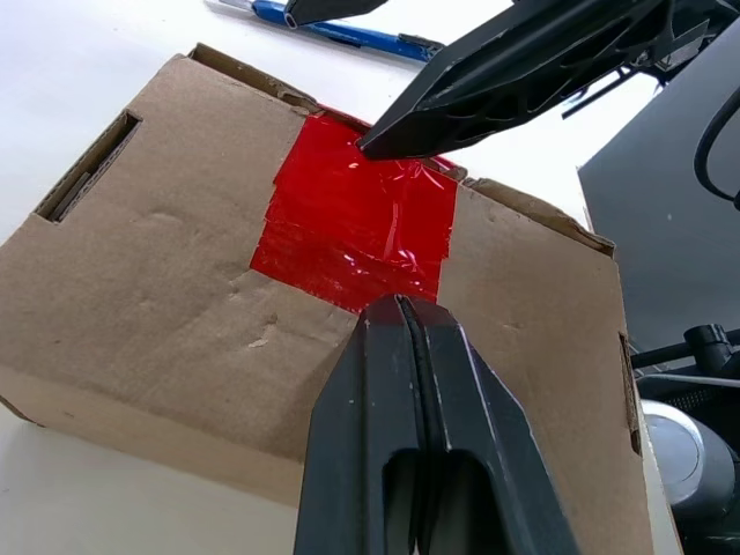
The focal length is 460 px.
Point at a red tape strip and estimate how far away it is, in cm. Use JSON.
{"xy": [359, 228], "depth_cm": 11.7}
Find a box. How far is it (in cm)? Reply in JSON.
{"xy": [186, 282], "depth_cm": 9.3}
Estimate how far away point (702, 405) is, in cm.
37.7
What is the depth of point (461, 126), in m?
0.125
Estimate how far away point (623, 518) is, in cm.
10.6
